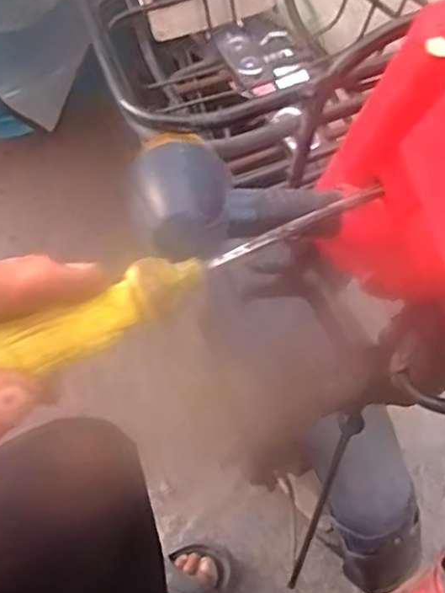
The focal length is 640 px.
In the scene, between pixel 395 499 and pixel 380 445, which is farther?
pixel 395 499

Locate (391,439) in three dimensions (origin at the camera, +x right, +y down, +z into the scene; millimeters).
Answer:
(136, 115, 499)

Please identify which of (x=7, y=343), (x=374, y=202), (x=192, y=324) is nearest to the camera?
(x=7, y=343)

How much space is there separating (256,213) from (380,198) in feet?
0.175

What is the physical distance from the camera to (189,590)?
83.8 centimetres

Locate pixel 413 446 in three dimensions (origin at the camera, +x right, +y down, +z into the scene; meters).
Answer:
(0.319, 0.251, 1.030)

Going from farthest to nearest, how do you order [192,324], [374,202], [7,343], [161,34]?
1. [192,324]
2. [161,34]
3. [374,202]
4. [7,343]

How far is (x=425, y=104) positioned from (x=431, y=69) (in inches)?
0.47

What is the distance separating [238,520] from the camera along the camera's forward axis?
950mm

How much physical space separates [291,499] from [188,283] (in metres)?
0.644

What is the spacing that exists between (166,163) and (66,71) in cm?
66.2

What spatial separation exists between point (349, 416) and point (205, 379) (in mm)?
616

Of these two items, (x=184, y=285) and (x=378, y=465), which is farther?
(x=378, y=465)

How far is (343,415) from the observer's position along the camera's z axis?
445mm

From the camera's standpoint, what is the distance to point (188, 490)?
0.976 metres

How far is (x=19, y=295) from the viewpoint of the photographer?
0.795ft

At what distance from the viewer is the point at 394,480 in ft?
1.871

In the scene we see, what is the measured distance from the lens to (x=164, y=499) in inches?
38.22

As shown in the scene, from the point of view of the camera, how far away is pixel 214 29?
576 millimetres

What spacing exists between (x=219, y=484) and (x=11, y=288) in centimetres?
79.6

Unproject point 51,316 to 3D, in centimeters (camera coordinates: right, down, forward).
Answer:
(-6.6, 0.8, 25.1)

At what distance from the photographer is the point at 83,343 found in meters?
0.253
